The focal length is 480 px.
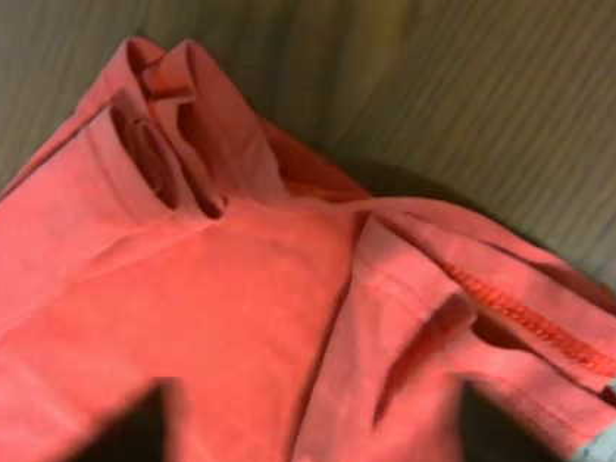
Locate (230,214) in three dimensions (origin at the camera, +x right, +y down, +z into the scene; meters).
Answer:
(-0.030, -0.007, 0.187)

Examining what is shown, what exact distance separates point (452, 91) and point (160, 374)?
16.1 cm

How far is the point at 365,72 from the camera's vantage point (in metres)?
0.17

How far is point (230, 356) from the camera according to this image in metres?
0.19

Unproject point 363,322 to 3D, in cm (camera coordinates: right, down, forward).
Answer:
(2.0, 3.3, 17.2)

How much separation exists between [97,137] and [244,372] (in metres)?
0.11

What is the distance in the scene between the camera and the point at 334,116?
6.75 inches

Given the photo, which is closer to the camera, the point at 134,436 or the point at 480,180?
the point at 134,436

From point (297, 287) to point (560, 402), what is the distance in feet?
0.32

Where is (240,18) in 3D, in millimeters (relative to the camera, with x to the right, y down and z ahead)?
(-25, -79, 178)

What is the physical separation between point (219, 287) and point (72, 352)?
84 mm

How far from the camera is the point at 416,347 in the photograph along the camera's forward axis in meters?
0.17

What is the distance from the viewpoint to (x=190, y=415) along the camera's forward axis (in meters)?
0.20

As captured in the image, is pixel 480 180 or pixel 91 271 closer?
pixel 480 180

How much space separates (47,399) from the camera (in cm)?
22.4

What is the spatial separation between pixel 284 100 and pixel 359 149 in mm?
33

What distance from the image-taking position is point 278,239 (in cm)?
18.2

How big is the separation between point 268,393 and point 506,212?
11.3 cm

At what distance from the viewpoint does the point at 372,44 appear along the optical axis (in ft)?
0.54

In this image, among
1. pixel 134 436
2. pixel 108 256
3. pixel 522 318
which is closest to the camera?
pixel 134 436

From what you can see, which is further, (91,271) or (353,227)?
(91,271)

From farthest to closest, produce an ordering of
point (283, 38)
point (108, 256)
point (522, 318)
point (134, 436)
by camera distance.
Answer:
1. point (108, 256)
2. point (283, 38)
3. point (522, 318)
4. point (134, 436)

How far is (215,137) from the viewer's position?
0.18m
